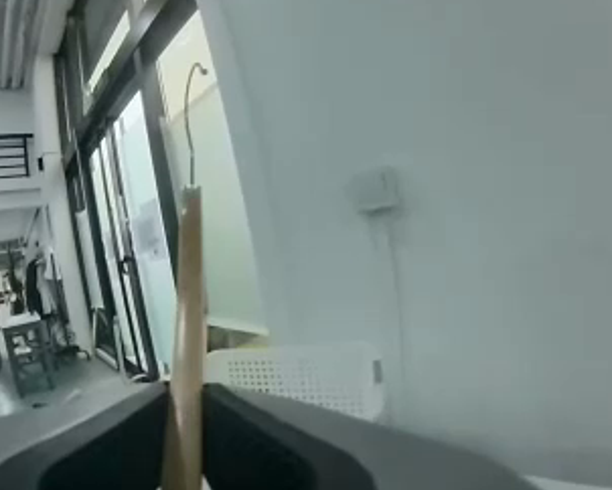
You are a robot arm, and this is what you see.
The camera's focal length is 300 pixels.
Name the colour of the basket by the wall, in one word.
White
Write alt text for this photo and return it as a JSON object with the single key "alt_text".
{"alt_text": "A gripper holds a wooden stick with a curved metal hook at its tip, in front of a pale wall and tall dark-framed glass doors."}
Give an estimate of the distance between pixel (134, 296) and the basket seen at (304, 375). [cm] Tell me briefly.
Straight-line distance, pixel (134, 296) to the basket seen at (304, 375): 202.2 cm.
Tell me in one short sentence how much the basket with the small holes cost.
The photo can't show how much the basket cost.
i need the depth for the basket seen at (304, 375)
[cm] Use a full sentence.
From the lens, the basket seen at (304, 375) is about 65.4 cm away.
